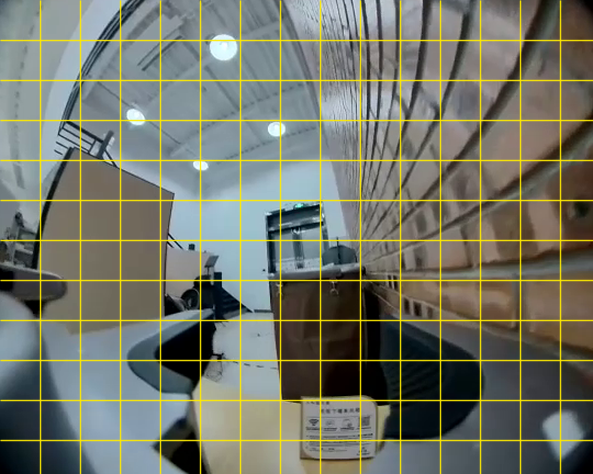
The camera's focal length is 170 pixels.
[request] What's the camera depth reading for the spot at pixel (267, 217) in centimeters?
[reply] 524 cm
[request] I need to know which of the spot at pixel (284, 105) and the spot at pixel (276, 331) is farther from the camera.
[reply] The spot at pixel (284, 105)
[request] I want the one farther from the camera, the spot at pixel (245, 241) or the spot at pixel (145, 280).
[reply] The spot at pixel (245, 241)
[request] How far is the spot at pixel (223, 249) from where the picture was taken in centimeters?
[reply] 541 cm
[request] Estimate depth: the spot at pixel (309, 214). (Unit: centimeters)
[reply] 490 cm
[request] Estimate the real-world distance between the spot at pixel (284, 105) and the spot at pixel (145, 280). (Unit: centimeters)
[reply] 542 cm
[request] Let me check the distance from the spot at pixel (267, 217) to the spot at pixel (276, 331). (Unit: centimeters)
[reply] 477 cm
